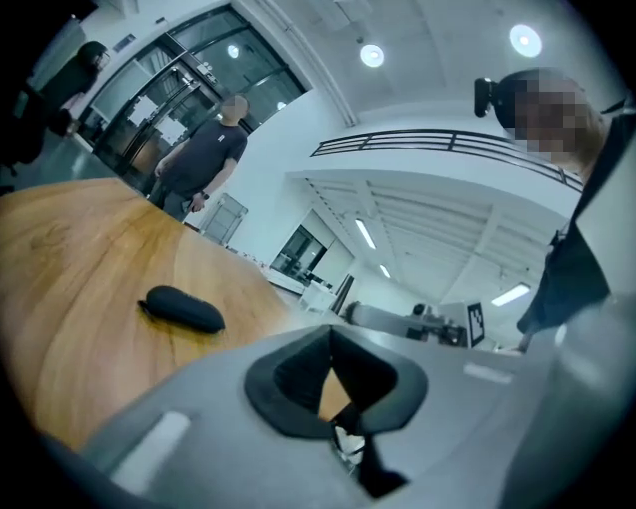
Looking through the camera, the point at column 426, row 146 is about 52.8 inches away.
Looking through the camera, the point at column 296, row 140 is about 109.1 inches away.
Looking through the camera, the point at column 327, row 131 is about 117.8 inches away.
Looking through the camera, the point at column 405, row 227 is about 90.5 inches away.
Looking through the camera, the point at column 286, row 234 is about 140.3 inches away.
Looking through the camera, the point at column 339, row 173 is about 81.2 inches away.
